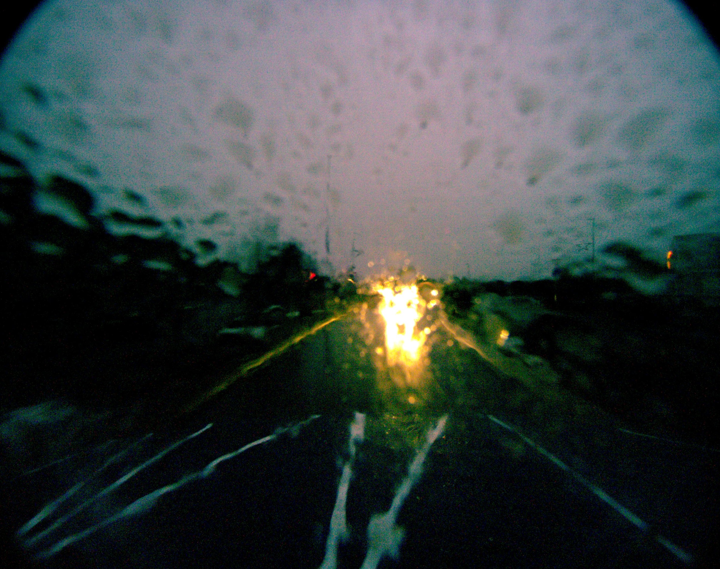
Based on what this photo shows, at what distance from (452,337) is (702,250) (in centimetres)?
3551

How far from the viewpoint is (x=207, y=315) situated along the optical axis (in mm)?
16142

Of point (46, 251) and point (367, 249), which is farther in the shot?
point (367, 249)

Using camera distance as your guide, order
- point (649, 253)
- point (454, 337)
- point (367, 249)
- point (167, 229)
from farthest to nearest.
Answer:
point (649, 253) → point (167, 229) → point (367, 249) → point (454, 337)

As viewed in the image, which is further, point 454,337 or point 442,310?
point 442,310

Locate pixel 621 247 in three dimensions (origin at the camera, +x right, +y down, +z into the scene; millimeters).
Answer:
(56135, -8545, 54499)

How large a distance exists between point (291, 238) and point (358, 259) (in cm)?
876

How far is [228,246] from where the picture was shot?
32.9ft

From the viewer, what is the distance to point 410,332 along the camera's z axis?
29.4ft

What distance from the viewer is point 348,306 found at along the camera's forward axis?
17.0 m

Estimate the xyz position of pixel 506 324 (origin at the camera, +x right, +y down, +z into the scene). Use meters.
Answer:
(5.37, 1.37, 9.33)

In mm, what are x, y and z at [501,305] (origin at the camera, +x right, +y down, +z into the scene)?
(19349, 2537, 34888)

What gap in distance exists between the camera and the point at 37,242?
1529 centimetres

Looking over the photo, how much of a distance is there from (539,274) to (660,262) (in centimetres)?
1131

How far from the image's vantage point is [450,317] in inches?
467

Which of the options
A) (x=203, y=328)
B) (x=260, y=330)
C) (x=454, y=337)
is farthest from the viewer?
(x=203, y=328)

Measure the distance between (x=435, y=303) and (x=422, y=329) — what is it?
13507 millimetres

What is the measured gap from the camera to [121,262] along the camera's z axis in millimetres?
28103

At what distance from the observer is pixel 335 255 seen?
93.6ft

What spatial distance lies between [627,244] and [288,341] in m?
77.1

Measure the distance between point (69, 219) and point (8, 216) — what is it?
471cm

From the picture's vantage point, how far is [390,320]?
61.5 feet

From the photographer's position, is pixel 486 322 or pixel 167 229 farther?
pixel 167 229
